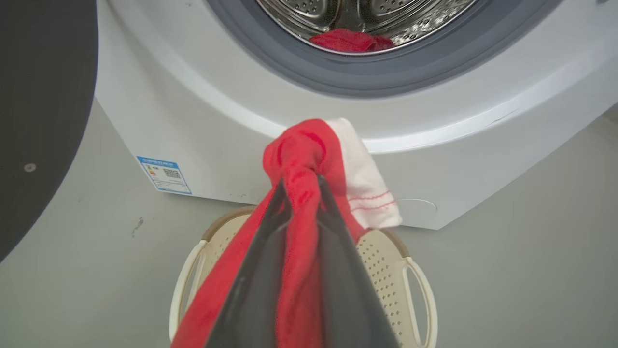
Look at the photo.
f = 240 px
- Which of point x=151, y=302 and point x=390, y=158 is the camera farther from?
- Point x=151, y=302.
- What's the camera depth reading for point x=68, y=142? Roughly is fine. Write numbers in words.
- Twenty centimetres.
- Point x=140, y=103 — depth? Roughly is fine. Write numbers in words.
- Thirty centimetres.
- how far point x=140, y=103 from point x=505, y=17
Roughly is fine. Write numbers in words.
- Forty-one centimetres.
